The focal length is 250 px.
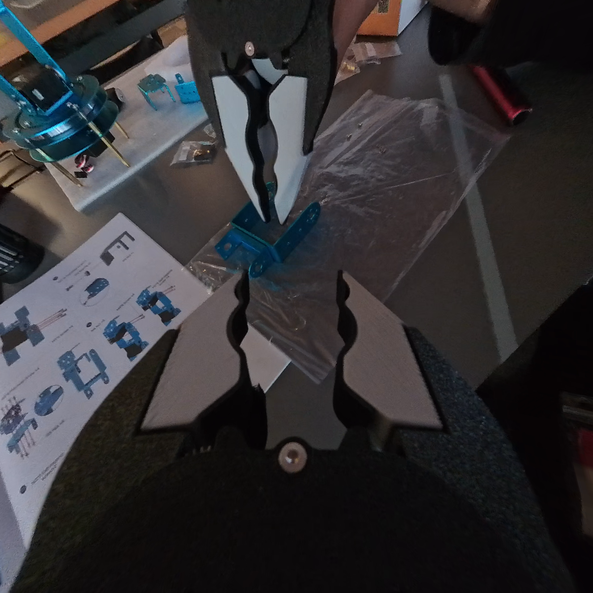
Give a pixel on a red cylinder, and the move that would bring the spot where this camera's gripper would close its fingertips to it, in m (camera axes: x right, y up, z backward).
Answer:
[500,93], offset (0.204, 0.189, -0.096)

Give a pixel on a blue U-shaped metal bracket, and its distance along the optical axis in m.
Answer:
(247,244), 0.230 m

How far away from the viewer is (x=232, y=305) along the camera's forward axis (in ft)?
0.336

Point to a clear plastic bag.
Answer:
(401, 166)

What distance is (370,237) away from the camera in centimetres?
22.3

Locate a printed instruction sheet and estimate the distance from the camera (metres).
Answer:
[64, 321], 0.250 metres

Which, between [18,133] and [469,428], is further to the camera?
[18,133]

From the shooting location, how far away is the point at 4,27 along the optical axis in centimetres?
82.8

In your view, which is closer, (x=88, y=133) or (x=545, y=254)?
(x=545, y=254)

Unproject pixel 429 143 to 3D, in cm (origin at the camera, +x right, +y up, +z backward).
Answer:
(13.6, 15.7, -25.5)

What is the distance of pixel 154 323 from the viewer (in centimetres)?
22.9

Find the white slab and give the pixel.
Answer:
(154, 154)

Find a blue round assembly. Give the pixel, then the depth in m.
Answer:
(54, 106), 0.280 m

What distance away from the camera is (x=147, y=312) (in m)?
0.236

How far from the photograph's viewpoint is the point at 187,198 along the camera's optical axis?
0.295m

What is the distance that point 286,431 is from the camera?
172 millimetres

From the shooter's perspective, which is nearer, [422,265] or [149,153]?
[422,265]

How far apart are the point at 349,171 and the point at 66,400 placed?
337 mm

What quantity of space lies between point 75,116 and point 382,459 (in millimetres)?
415

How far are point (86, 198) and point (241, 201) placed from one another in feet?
0.718

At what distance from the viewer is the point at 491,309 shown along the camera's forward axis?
0.587ft

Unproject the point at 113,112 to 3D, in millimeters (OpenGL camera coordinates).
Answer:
(-227, 228, -309)

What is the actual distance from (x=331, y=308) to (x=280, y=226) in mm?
101
